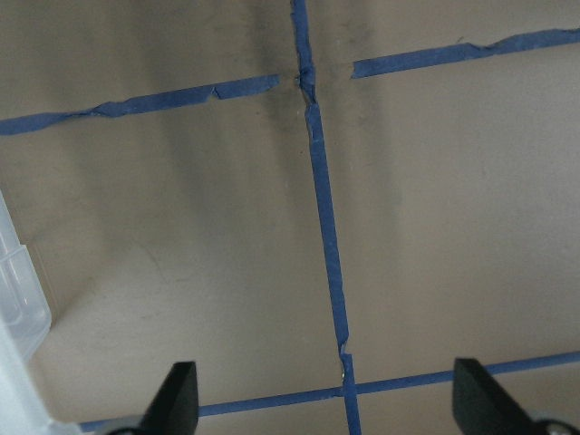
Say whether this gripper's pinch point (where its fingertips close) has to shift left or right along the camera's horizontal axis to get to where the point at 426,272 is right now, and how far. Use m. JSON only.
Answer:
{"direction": "right", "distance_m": 0.084}

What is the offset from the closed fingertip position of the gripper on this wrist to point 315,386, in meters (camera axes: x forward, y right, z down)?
(0.174, 0.005, 0.077)

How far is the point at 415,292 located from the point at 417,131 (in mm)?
117

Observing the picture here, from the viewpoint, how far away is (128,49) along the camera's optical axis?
25.3 centimetres

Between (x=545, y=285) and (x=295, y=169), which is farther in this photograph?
(x=545, y=285)

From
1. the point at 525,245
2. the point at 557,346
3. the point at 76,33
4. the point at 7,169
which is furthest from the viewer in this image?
the point at 557,346

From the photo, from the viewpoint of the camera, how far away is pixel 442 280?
0.306 meters

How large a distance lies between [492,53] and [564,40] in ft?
0.146

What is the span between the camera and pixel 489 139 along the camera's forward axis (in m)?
0.274

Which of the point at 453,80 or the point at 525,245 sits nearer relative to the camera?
the point at 453,80

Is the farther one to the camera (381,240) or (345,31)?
(381,240)

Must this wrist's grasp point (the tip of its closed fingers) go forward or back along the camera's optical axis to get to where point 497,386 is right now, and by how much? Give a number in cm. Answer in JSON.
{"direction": "back", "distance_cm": 3.6}

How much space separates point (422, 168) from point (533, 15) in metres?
0.110

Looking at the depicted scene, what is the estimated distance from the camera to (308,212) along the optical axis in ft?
0.944

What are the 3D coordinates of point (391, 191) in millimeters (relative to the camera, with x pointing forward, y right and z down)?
(285, 66, -16)

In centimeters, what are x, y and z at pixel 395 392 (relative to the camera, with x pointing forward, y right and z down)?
(33.7, 8.1, 14.4)

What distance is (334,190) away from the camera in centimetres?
28.4

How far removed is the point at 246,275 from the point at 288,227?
4.8cm

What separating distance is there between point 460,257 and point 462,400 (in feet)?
0.585

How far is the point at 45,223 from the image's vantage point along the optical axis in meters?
0.286

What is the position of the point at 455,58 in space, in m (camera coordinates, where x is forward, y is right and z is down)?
(0.258, 0.099, -0.097)

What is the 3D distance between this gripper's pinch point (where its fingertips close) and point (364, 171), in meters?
0.154

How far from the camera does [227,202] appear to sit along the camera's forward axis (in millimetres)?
284

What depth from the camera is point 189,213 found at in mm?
286

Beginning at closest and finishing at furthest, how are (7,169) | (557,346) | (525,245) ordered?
(7,169) < (525,245) < (557,346)

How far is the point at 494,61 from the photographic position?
25.9 centimetres

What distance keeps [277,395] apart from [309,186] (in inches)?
6.86
